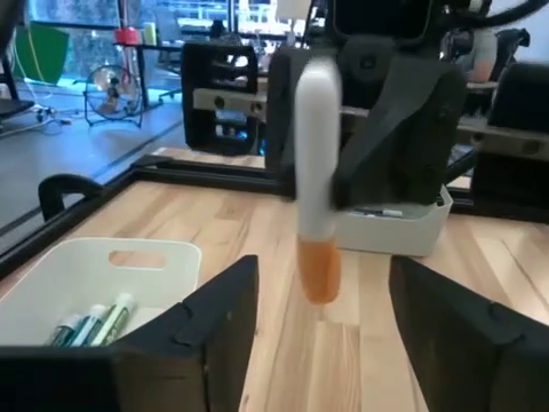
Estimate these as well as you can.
Centering the tool tip on the white tray at (73, 280) calls for a sideways translation of 224 millimeters left.
Relative to the camera, the white tray at (73, 280) sits at a depth of 357 millimeters.
In the wrist camera image, the vertical offset of the white tray at (73, 280) from the gripper's pointing line is 131 millimeters down.
